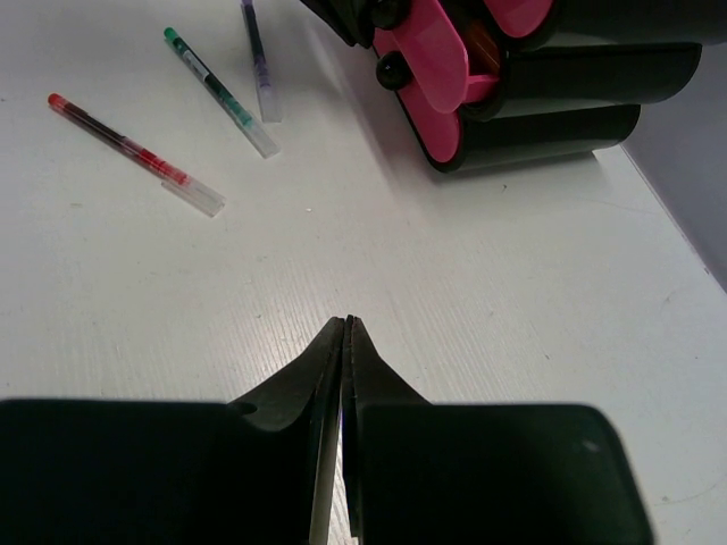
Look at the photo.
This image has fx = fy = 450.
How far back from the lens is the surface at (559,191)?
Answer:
40.8 cm
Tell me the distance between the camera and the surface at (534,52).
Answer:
27.7 cm
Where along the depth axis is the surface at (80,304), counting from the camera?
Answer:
26.2 cm
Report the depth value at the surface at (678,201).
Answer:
44.4 cm
